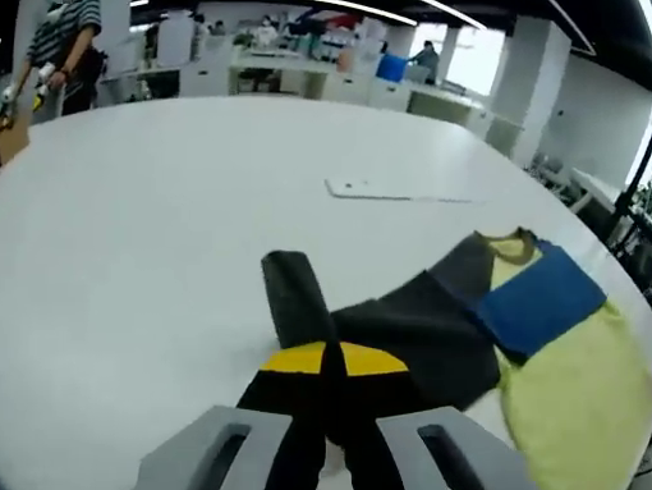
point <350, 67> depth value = 1.887 m
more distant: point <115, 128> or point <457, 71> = point <457, 71>
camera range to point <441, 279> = 0.265 m
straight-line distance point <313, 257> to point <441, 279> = 0.135 m
